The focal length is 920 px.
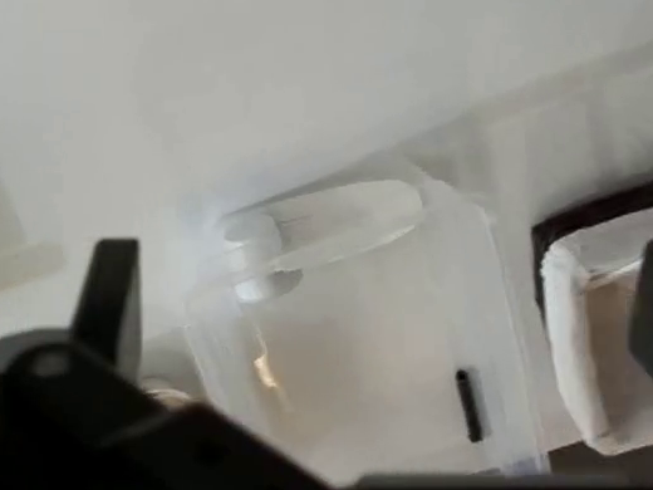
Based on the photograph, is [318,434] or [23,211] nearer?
[23,211]

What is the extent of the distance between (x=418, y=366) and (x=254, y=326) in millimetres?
140

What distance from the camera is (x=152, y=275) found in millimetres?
666

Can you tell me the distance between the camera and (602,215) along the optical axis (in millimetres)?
707

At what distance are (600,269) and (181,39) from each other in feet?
1.045

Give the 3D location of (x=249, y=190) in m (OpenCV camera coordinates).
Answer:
(-0.055, -0.039, 0.647)

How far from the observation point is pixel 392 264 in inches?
27.46

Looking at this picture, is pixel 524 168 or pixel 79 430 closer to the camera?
pixel 79 430

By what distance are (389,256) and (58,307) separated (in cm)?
24.7

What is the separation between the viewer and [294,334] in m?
0.712

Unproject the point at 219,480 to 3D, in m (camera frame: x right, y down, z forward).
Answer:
(-0.010, 0.022, 0.089)

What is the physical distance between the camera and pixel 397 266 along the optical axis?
700mm

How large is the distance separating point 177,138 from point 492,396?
0.346 meters

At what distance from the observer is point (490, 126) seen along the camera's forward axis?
664 mm

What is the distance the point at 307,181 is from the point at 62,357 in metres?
0.543

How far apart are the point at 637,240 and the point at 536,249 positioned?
0.078 m

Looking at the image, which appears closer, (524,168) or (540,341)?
(524,168)

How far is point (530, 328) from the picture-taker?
0.761m

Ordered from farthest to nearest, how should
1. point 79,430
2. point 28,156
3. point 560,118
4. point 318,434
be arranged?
1. point 318,434
2. point 560,118
3. point 28,156
4. point 79,430

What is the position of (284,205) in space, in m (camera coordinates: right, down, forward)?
(-0.031, -0.028, 0.657)

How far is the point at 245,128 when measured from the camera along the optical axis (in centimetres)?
62.3

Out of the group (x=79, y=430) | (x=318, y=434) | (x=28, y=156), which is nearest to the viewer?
(x=79, y=430)

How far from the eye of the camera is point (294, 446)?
767 mm
